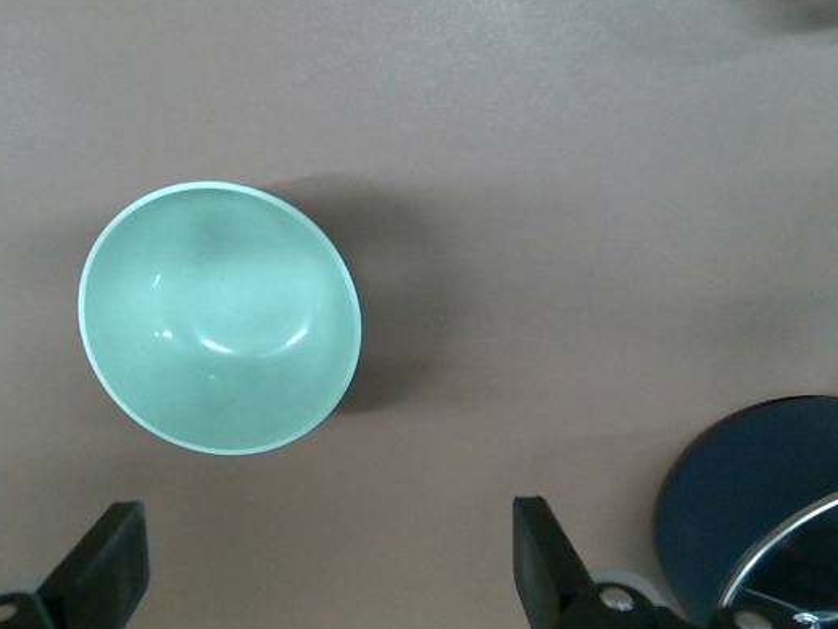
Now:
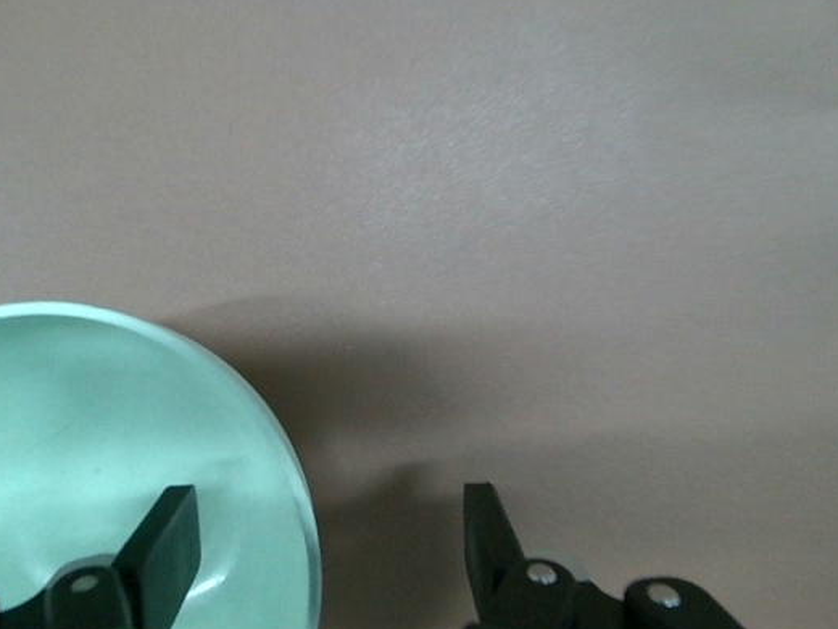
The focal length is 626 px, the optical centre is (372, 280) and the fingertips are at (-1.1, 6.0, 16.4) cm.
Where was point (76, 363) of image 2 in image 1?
[212, 215]
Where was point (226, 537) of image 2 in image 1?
[300, 318]
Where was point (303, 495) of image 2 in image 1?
[352, 295]
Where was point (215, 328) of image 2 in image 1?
[296, 190]
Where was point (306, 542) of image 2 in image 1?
[353, 320]
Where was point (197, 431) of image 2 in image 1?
[284, 256]
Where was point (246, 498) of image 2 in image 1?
[314, 296]
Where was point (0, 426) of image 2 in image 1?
[168, 252]
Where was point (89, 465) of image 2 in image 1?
[216, 275]
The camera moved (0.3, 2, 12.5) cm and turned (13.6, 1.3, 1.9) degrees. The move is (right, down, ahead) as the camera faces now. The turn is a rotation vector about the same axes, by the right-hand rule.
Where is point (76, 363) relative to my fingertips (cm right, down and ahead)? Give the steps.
Match in image 1: (212, 215)
Lens distortion: small
Corrected for the turn = (212, 215) rotated by (-13.6, -1.3, -1.9) degrees = (196, 370)
Disparity in x = 196 - 76 = 120 px
Pixels from centre = 196 - 372 = -176 px
Depth = (focal length * move right - pixels from centre * move ahead) / disparity = (626 * 0.3 - (-176) * 12.5) / 120 = (187.8 - (-2200)) / 120 = 2387.8 / 120 = 19.9 cm
Right of the camera = (x - centre x) * depth / focal length = (76 - 372) * 19.9 / 626 = -9.4 cm
Down from the camera = (y - centre y) * depth / focal length = (363 - 280) * 19.9 / 626 = 2.6 cm
Offset = (right, down, depth) - fingertips = (-9.4, 2.6, 19.9) - (-1.1, 6.0, 16.4) = (-8.3, -3.4, 3.5) cm
Between the fingers? no
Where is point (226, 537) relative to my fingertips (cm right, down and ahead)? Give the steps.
Match in image 1: (300, 318)
Lens distortion: small
Corrected for the turn = (300, 318) rotated by (-13.6, -1.3, -1.9) degrees = (286, 475)
Disparity in y = 475 - 537 = -62 px
Pixels from centre = 475 - 280 = 195 px
Depth = (focal length * move down - pixels from centre * move ahead) / disparity = (626 * 2 - 195 * 12.5) / (-62) = (1252 - 2437.5) / (-62) = -1185.5 / (-62) = 19.1 cm
Right of the camera = (x - centre x) * depth / focal length = (226 - 372) * 19.1 / 626 = -4.5 cm
Down from the camera = (y - centre y) * depth / focal length = (537 - 280) * 19.1 / 626 = 7.8 cm
Offset = (right, down, depth) - fingertips = (-4.5, 7.8, 19.1) - (-1.1, 6.0, 16.4) = (-3.4, 1.8, 2.7) cm
Between the fingers? no
